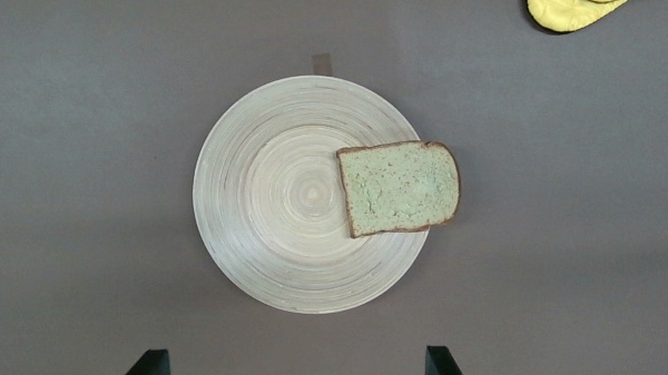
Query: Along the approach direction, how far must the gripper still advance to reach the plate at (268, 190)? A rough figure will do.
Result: Around 41 centimetres forward.
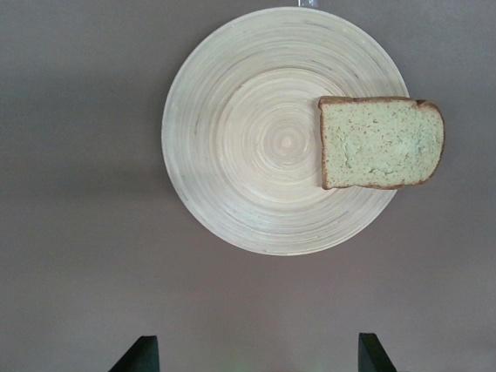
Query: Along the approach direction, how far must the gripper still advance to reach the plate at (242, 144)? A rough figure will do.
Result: Around 28 centimetres forward.
